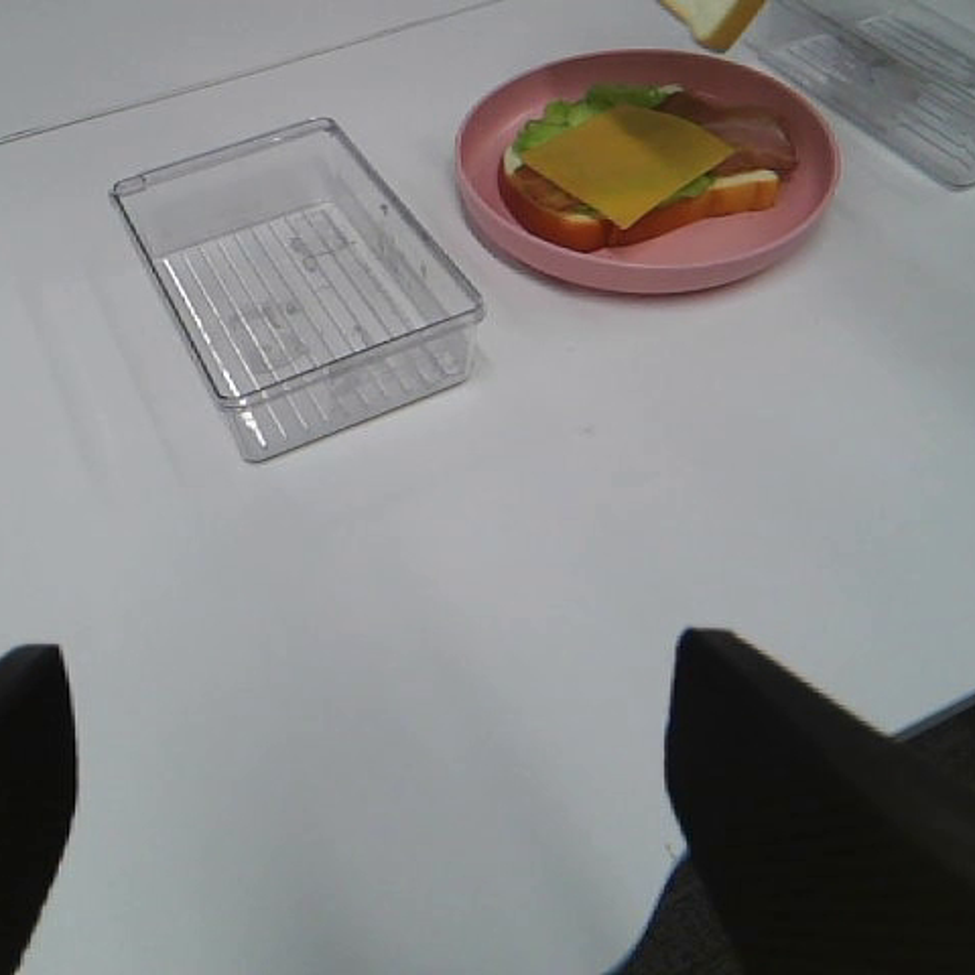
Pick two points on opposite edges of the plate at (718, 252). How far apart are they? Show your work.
Actual span ≈ 20.6 cm
Edges: (458, 171), (839, 171)
Apparent span = 839 − 458 = 381 px
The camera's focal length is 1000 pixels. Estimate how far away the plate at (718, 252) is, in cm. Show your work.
Depth = focal length × actual span / apparent span = 1000 × 20.6 / 381 = 54.1 cm
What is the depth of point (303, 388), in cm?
45.2
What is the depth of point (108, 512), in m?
0.460
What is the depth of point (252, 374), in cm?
51.3
